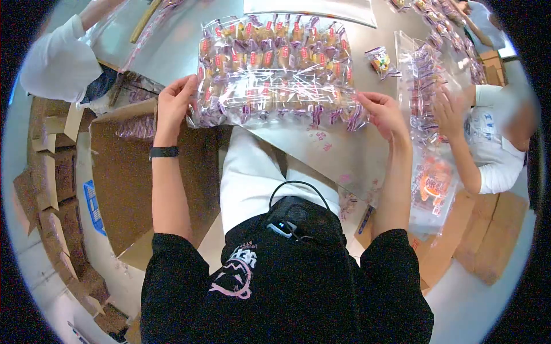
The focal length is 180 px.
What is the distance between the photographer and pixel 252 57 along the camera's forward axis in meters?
0.289

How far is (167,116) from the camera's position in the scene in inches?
10.78

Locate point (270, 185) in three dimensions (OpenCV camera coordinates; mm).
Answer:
(-4, 42, 477)

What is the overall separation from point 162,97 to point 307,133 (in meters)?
0.317

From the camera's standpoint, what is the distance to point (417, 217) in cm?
42.7

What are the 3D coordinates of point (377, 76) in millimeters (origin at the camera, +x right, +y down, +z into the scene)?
(282, -251, 361)

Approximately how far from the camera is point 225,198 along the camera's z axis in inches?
19.17

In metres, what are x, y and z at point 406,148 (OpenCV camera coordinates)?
(0.255, -0.041, 0.262)

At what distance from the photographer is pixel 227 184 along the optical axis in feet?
1.615

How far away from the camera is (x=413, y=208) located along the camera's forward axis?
41.8 cm

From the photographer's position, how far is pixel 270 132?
386 millimetres

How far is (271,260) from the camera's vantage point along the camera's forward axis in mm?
327

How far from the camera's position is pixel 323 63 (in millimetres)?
294
